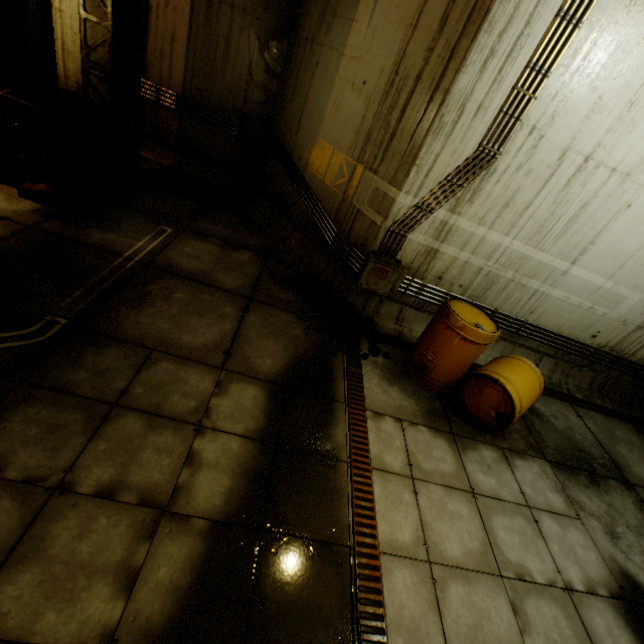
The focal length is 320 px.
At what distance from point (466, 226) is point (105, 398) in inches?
194

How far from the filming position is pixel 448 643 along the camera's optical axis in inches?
94.4

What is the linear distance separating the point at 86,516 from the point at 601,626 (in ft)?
14.6

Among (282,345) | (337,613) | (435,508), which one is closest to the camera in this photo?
(337,613)

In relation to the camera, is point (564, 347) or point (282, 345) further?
point (564, 347)

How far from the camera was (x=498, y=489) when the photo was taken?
3719mm

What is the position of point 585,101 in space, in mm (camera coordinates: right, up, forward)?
(3128, 2626, 3828)

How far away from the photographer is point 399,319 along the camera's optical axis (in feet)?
18.5

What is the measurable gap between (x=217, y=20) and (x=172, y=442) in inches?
297

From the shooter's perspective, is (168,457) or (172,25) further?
(172,25)

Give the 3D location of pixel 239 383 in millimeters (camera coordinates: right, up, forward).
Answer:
(-903, -681, 3545)

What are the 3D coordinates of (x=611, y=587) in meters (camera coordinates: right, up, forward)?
(2.93, -2.69, 3.27)

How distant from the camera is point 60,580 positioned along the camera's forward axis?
6.36 ft

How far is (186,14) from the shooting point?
606cm

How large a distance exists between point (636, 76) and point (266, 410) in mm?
5616

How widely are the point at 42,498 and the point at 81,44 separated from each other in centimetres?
775

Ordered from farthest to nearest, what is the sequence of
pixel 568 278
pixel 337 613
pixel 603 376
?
1. pixel 603 376
2. pixel 568 278
3. pixel 337 613

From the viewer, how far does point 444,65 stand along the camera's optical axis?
12.6 feet

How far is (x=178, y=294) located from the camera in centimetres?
432

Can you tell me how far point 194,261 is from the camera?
5.06m

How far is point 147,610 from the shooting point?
1.97 metres

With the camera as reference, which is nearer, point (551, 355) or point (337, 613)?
point (337, 613)

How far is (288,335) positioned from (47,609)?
126 inches
